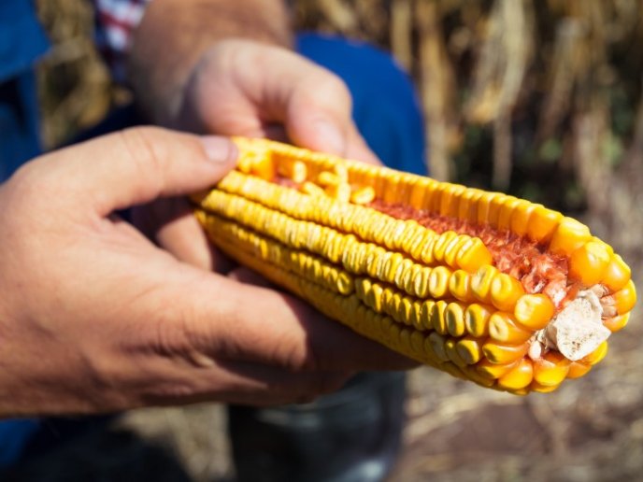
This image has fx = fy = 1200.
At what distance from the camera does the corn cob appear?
15 inches
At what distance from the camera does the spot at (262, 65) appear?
22 inches
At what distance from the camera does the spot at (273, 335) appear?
18 inches
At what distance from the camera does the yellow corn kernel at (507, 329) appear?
14 inches
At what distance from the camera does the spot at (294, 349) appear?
18 inches
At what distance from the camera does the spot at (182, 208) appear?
21 inches
